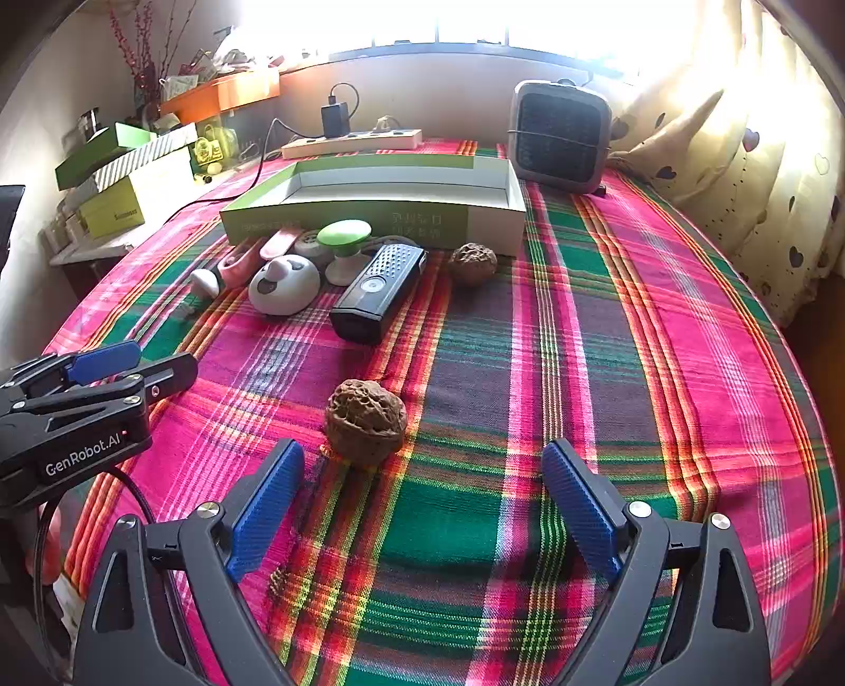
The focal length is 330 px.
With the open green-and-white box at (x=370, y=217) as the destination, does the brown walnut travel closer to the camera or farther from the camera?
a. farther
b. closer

a

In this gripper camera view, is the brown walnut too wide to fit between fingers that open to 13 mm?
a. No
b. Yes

b

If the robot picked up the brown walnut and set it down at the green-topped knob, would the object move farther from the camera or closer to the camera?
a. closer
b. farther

b

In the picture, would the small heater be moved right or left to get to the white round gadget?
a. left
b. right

a

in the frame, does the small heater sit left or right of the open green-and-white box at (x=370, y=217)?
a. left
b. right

b

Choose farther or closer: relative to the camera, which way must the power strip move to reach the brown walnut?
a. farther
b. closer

b

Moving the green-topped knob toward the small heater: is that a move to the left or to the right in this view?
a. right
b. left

a

